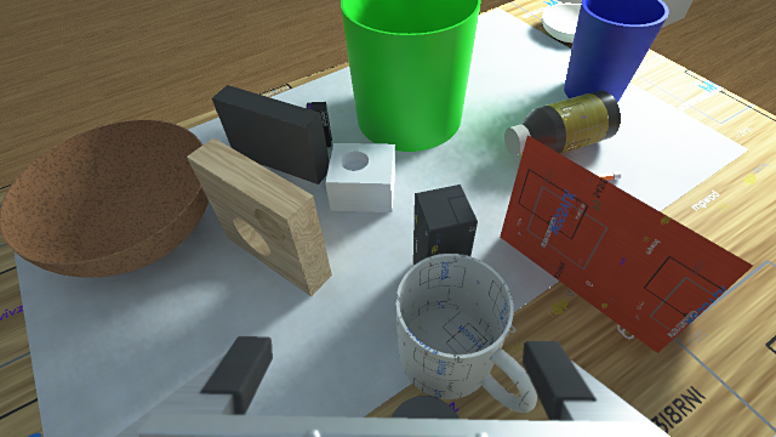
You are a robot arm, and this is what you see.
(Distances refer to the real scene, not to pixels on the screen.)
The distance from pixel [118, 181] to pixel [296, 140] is 20 cm.
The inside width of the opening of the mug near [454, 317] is 7 cm.
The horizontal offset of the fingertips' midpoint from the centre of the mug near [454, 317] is 9 cm.
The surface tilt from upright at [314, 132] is 0 deg.
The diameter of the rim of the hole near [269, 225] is 3 cm.
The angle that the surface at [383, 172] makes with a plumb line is 90 deg.
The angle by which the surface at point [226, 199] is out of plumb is 0 deg.
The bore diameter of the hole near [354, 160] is 3 cm.
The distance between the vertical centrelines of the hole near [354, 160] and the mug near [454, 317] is 19 cm.
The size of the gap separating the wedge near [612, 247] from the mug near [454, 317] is 8 cm.
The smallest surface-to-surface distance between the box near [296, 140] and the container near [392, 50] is 6 cm.
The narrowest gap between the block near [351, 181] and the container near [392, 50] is 3 cm.
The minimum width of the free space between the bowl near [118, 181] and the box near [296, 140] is 4 cm.
